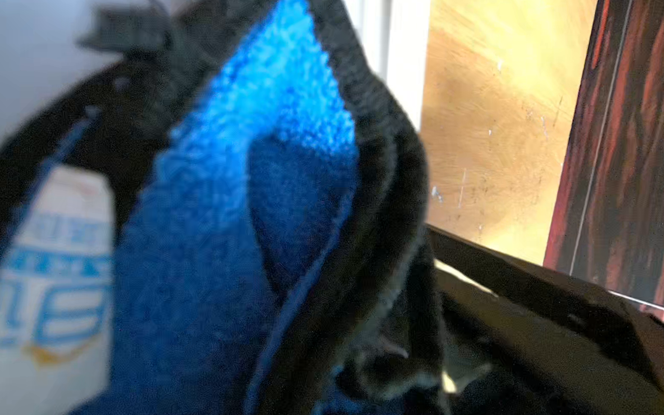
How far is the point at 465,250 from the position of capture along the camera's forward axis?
114 mm

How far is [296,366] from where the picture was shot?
6.3 cm

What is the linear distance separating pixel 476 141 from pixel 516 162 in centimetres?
11.3

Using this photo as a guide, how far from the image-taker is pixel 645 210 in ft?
1.574

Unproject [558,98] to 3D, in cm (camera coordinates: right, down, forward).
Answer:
(28.6, -13.1, 37.8)

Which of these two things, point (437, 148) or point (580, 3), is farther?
point (580, 3)

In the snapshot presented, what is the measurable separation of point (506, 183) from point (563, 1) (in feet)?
0.664

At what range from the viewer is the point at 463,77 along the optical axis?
17.2cm

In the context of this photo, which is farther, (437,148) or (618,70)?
(618,70)

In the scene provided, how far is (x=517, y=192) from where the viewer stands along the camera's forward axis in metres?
0.317

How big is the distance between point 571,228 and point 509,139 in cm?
40.7

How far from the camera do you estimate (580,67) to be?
44.3cm

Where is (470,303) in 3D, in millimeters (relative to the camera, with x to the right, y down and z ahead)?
(38, 25, 85)

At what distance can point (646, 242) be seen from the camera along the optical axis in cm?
48.4

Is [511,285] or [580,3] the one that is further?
[580,3]

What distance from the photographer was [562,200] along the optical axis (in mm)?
552

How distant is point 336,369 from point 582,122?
64.7 centimetres
